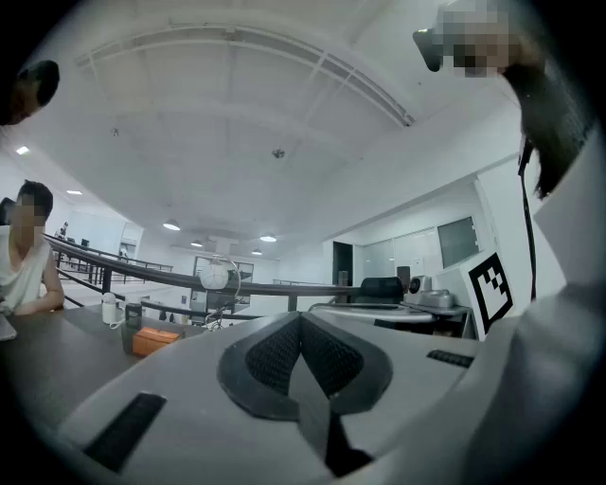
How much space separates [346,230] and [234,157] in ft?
9.743

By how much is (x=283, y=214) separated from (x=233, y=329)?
485.8 cm

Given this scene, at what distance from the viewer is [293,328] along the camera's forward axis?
0.297 ft

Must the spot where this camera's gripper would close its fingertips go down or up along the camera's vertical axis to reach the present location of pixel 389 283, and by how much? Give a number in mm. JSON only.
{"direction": "down", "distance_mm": 264}

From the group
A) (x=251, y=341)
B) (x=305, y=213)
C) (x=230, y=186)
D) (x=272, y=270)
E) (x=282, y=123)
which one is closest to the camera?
(x=251, y=341)

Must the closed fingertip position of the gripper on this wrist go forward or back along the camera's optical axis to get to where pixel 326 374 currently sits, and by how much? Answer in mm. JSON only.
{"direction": "back", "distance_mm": 40}

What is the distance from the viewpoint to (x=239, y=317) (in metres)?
0.825

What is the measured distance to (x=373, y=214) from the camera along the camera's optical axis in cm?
234.8

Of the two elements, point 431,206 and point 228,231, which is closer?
point 431,206

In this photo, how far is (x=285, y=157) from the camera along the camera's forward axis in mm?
2830

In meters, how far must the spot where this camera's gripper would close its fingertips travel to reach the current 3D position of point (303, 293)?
0.930

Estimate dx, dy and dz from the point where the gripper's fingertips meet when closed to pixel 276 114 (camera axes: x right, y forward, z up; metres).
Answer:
(-0.421, 1.759, 2.181)

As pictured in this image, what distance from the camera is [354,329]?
0.240 feet

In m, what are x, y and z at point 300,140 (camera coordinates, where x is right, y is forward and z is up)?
(-0.009, 2.415, 1.976)

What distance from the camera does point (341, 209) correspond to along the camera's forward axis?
3092 millimetres

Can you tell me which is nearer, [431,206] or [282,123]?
[282,123]

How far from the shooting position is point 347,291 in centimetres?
111.6

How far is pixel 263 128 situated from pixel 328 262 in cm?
358.8

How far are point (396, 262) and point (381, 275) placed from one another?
60.5 centimetres

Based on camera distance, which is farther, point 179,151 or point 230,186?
point 230,186

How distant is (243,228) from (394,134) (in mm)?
5378

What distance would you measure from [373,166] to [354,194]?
26.51 inches

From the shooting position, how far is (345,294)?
43.80 inches

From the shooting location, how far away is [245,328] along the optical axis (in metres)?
0.073

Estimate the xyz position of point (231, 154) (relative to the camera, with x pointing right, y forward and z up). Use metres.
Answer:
(-1.529, 2.678, 1.944)

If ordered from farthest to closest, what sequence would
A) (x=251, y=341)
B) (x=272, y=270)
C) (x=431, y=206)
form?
(x=272, y=270), (x=431, y=206), (x=251, y=341)

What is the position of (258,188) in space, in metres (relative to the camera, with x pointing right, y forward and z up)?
(-1.150, 3.685, 1.507)
